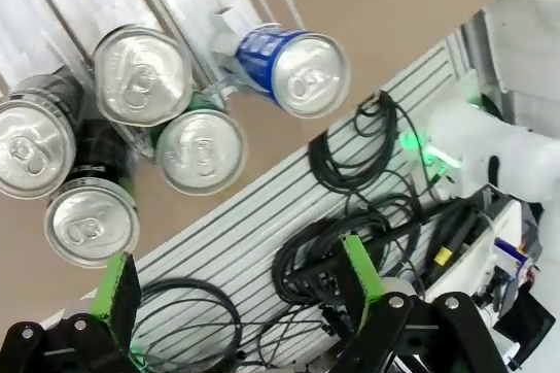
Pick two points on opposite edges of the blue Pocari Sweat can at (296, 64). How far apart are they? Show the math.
Physical size: about 4.7 cm
Endpoints: (271, 99), (318, 34)
Apparent size = sqrt((318 - 271)^2 + (99 - 34)^2) = 80 px
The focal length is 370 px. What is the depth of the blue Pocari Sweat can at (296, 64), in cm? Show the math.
Distance = focal length * physical size / apparent size = 370 * 4.7 / 80 = 21.7 cm
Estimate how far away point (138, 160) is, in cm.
34.0
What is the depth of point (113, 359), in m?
0.08
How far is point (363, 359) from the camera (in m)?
0.08
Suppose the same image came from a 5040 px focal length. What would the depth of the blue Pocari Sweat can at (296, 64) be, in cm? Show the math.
Distance = focal length * physical size / apparent size = 5040 * 4.7 / 80 = 296.1 cm
